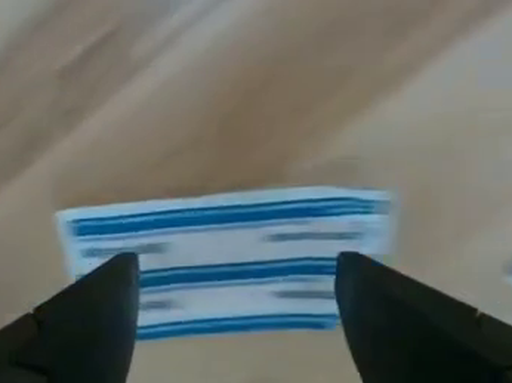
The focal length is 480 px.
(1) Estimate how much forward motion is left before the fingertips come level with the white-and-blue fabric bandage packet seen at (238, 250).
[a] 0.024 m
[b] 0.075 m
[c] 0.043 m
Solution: a
